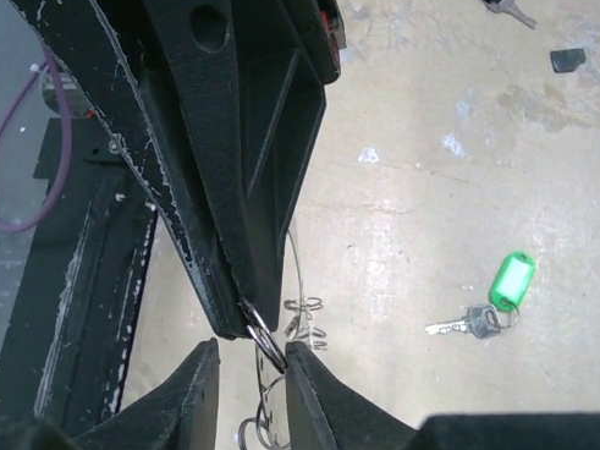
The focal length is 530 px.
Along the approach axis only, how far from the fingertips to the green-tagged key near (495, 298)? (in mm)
Close to 159 mm.
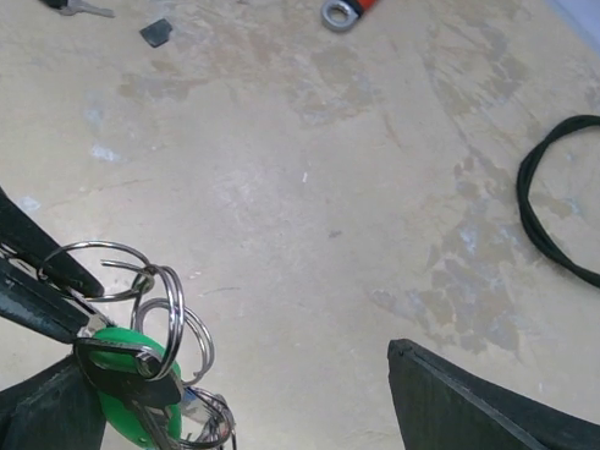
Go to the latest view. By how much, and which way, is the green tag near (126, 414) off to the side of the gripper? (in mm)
Probably 29 mm left.
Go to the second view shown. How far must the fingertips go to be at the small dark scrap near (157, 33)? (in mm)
The small dark scrap near (157, 33) is 392 mm away.
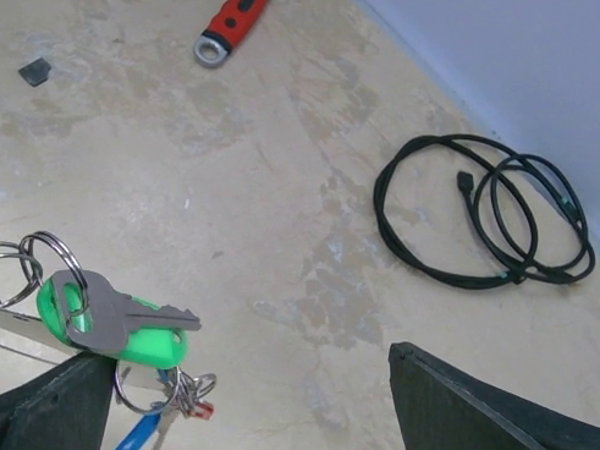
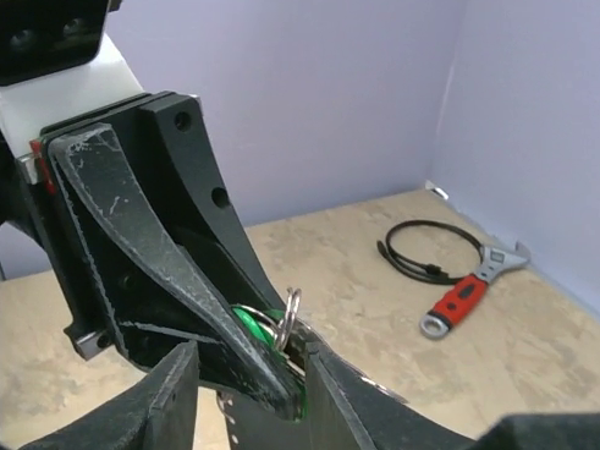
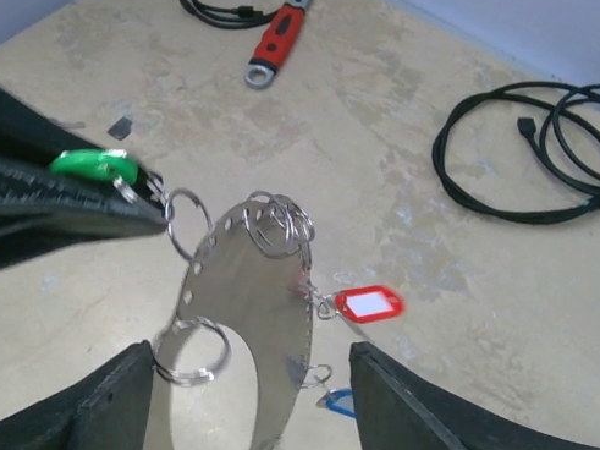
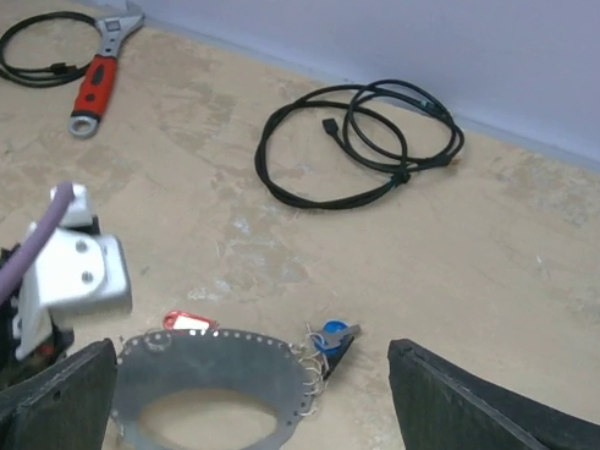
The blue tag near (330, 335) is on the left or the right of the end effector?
The blue tag near (330, 335)? right.
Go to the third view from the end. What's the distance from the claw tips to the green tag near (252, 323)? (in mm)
About 46 mm from the green tag near (252, 323).
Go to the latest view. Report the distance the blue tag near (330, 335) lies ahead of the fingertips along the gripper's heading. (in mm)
Estimated 178 mm.
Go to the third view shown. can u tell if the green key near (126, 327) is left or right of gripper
Left, as far as I can tell.
